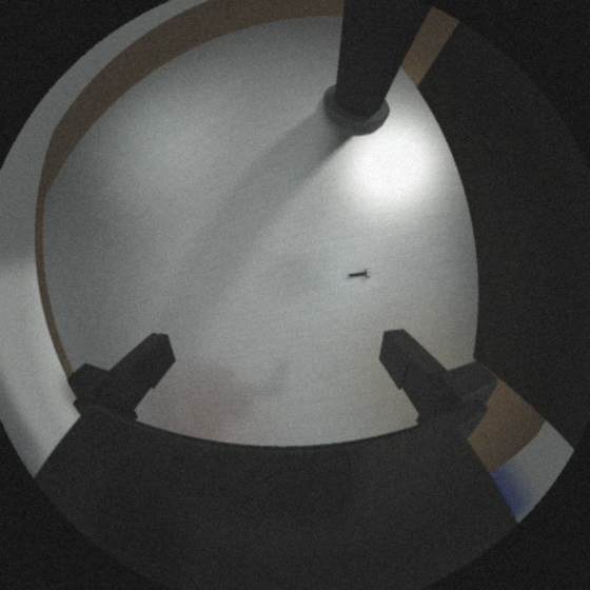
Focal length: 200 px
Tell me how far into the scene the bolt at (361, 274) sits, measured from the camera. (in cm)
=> 21.8cm.
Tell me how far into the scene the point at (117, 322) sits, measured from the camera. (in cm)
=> 28.2cm.
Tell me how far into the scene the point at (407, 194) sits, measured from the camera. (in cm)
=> 20.0cm.
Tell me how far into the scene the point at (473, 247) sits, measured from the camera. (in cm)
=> 20.1cm.
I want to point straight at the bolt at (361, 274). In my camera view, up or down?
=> Up.
